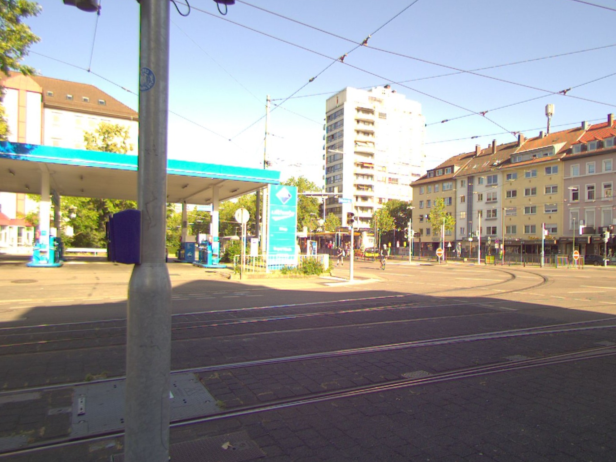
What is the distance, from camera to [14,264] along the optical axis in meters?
20.3

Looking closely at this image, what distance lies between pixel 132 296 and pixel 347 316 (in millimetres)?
6644

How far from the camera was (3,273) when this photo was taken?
16942 millimetres

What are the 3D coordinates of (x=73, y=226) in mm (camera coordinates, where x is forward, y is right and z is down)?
(46465, -23356, -361)

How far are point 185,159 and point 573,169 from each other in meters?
57.1

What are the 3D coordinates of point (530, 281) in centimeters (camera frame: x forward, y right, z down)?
(1657, 869, 189)

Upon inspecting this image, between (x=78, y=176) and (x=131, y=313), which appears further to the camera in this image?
(x=78, y=176)

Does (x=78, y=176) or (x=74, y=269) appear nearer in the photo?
(x=74, y=269)

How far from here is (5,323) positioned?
7540 millimetres

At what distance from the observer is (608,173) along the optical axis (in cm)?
5503

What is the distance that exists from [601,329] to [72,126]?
62538 millimetres

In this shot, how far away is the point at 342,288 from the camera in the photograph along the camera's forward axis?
1399 centimetres

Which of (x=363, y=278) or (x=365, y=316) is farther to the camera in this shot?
(x=363, y=278)

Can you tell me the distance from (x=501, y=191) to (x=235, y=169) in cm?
5867

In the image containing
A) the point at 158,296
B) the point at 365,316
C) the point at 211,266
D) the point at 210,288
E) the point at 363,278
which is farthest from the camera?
the point at 211,266

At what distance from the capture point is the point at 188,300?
10.9 m

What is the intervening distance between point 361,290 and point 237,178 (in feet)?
44.5

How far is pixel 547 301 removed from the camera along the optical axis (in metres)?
10.6

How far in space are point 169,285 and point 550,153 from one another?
63076mm

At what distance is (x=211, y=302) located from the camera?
10.4 meters

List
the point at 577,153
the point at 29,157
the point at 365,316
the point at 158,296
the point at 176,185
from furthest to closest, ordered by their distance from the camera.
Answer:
the point at 577,153 > the point at 176,185 > the point at 29,157 > the point at 158,296 > the point at 365,316

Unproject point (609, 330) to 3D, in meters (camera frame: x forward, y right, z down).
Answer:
(7.00, 5.04, 1.60)

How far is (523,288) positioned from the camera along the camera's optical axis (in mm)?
13707
